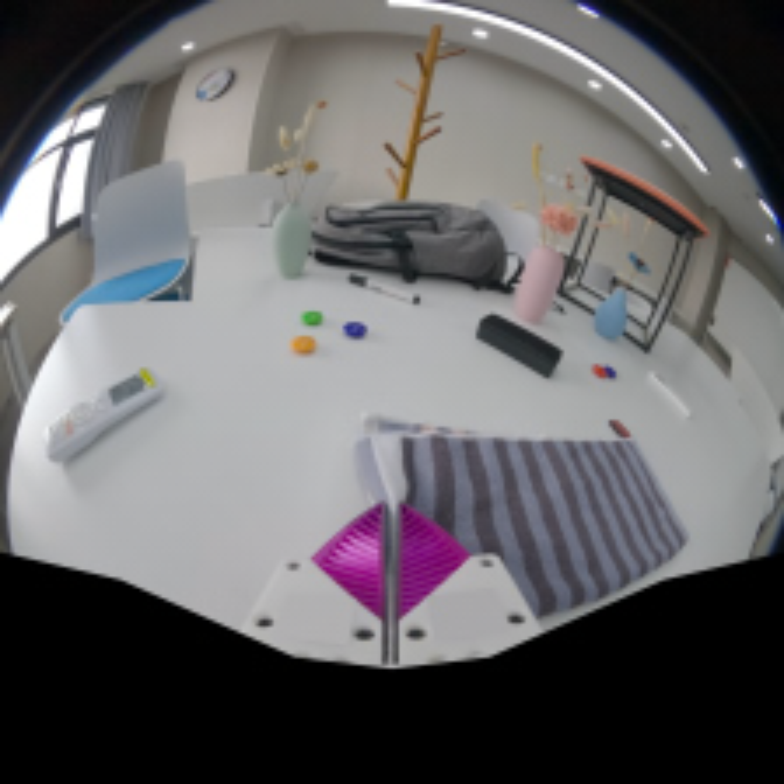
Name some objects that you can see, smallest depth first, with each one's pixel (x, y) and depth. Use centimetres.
- striped cloth: [575, 523], 20.5 cm
- orange round object: [302, 344], 33.7 cm
- blue round object: [355, 330], 38.1 cm
- black rectangular case: [526, 348], 39.6 cm
- green vase: [292, 232], 46.9 cm
- pink vase: [544, 271], 48.8 cm
- gray backpack: [411, 239], 55.2 cm
- blue vase: [610, 320], 57.4 cm
- blue white chair: [519, 232], 144.4 cm

